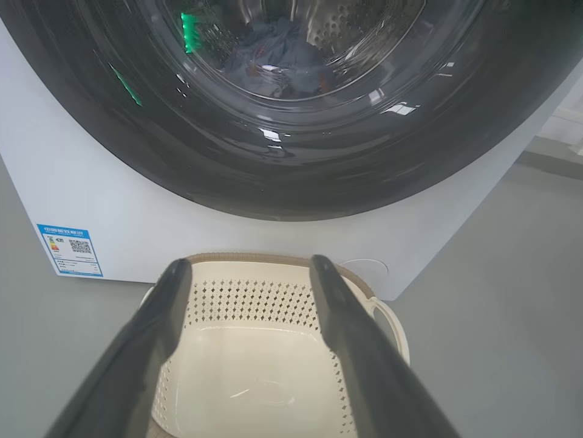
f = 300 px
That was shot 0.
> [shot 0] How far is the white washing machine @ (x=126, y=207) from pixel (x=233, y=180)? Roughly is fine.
0.16 m
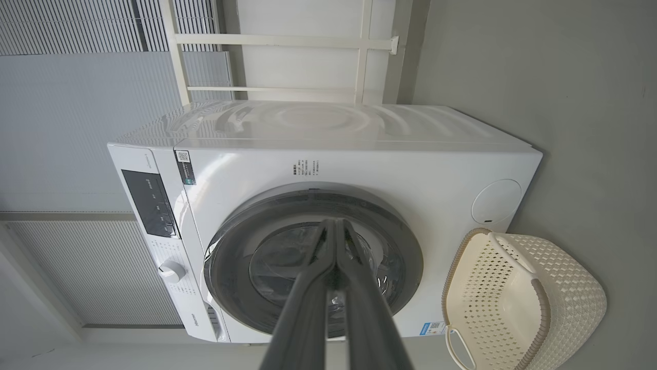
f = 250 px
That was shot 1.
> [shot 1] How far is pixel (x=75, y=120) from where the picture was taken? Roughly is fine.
1.05 m
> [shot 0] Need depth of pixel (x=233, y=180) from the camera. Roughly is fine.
0.30 m
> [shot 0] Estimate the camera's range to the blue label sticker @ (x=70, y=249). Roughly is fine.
0.39 m
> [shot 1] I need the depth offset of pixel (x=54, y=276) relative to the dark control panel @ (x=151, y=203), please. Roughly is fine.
0.98 m
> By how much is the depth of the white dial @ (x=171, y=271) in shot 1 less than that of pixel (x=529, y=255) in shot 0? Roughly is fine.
0.28 m
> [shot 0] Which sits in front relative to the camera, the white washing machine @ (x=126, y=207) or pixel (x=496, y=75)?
pixel (x=496, y=75)
